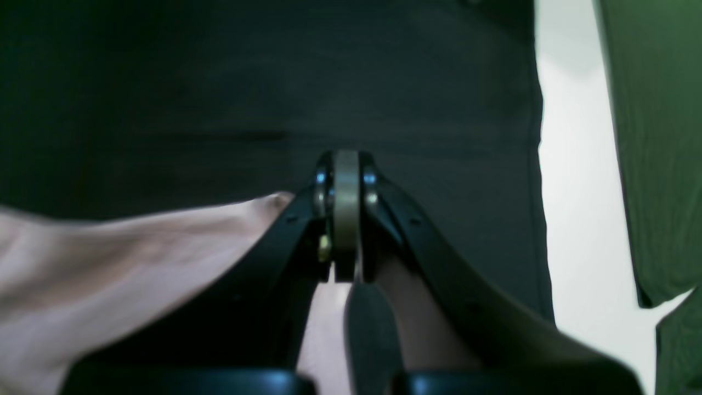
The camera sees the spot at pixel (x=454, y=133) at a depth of 24.1 centimetres.
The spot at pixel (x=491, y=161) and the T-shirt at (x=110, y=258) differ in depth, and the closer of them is the T-shirt at (x=110, y=258).
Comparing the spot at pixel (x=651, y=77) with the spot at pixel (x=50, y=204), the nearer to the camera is the spot at pixel (x=50, y=204).
